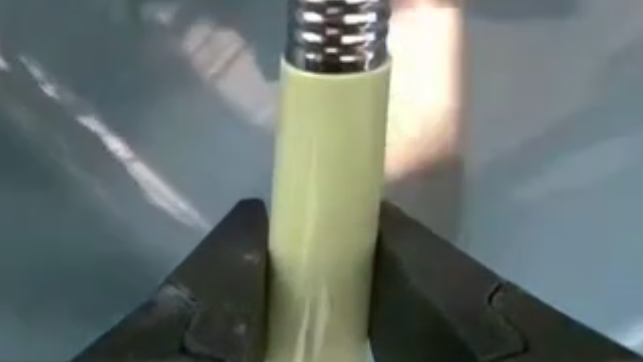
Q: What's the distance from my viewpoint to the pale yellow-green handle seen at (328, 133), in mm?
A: 85mm
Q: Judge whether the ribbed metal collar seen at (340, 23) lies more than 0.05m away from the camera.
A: yes
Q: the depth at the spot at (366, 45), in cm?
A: 8cm
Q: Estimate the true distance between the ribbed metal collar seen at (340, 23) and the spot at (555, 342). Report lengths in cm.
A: 4cm
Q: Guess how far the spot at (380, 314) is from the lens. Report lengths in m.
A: 0.10m
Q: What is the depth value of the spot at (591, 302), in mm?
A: 158mm
